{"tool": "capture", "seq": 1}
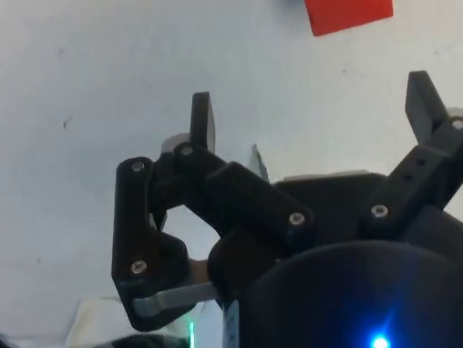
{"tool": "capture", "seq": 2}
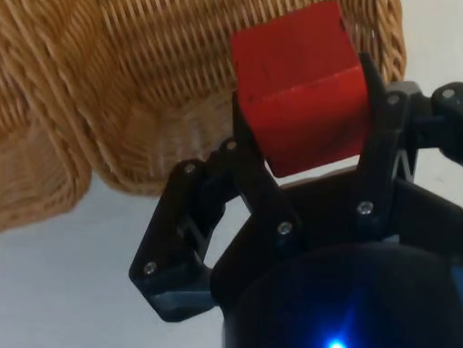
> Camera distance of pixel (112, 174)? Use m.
approx. 0.335 metres
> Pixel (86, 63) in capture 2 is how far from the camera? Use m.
approx. 0.314 metres
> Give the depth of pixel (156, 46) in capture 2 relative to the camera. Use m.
approx. 0.344 metres
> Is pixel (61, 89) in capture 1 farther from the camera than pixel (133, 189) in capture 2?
yes
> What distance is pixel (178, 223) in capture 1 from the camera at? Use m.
approx. 0.560 metres
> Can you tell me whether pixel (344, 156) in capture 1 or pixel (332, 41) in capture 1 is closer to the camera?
pixel (332, 41) in capture 1
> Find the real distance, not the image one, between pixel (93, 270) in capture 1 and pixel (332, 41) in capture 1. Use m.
approx. 0.377 metres
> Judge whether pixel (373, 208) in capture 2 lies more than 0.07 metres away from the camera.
yes
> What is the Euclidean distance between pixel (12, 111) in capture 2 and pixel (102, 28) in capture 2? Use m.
approx. 0.086 metres
